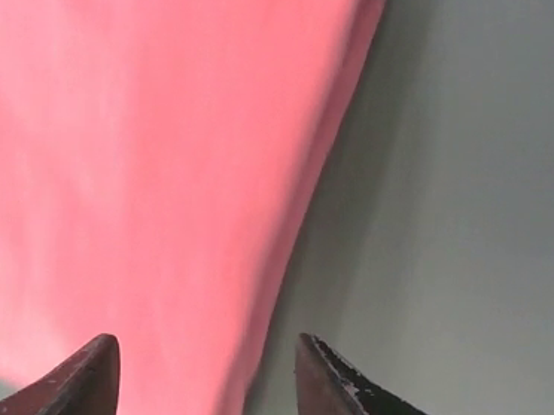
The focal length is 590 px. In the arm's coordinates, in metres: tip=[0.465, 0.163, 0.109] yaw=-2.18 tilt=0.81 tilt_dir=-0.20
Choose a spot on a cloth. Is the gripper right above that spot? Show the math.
Cloth: pixel (69, 107)
Going straight down, the gripper lands at: (297, 289)
Gap right in the image ~ -0.093 m
Gap up in the image ~ 0.072 m
Image right, in the arm's axes = (cos(yaw), sin(yaw)) = (cos(-2.18), sin(-2.18)) = (-0.572, -0.820)
Image up, in the arm's axes = (-sin(yaw), cos(yaw)) = (0.820, -0.572)
Move = gap right * image right + gap up * image up = -0.093 * (-0.572, -0.820) + 0.072 * (0.820, -0.572) = (0.112, 0.035) m
New position = tip + move = (0.465, 0.163) + (0.112, 0.035) = (0.577, 0.198) m
Distance to move = sqrt(0.112**2 + 0.035**2) = 0.117 m
Lined up (within 0.02 m)? 0.117 >= 0.02, so no
